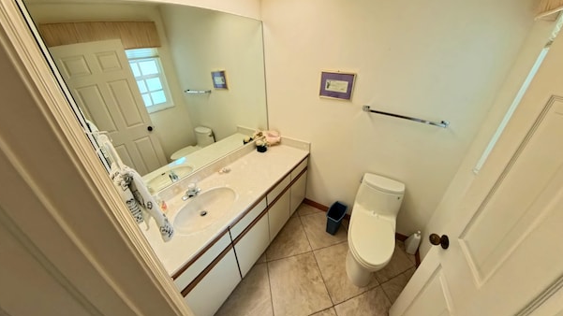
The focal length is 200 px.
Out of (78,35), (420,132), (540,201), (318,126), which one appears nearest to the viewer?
(540,201)

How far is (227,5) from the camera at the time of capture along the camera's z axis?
4.78ft

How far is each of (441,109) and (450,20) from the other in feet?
1.73

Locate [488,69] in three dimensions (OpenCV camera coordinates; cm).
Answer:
(122, -52, 114)

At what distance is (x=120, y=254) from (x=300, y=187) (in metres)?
1.79

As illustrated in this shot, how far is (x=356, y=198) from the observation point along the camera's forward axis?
1785 millimetres

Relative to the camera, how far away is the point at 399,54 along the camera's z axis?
4.39 feet

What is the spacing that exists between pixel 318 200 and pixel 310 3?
1848 mm

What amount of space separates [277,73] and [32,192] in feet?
5.84

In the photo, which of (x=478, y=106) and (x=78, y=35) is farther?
(x=478, y=106)

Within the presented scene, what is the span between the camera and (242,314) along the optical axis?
139 centimetres

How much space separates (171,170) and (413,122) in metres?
1.82

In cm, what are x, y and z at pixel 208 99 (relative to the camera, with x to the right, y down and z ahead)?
(-61, -49, 167)

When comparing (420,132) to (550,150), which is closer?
(550,150)

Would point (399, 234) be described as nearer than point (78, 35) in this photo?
No

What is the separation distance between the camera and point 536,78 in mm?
554

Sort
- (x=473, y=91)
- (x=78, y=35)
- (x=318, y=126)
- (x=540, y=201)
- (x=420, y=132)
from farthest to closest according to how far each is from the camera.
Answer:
(x=318, y=126) → (x=420, y=132) → (x=473, y=91) → (x=78, y=35) → (x=540, y=201)

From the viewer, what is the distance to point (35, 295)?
0.33 meters

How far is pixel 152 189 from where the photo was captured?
132cm

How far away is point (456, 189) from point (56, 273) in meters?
1.96

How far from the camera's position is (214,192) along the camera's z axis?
1533 mm

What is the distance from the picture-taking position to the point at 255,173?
1.69 metres

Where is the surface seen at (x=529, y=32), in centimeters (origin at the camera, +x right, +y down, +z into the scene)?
(129, -65, 100)
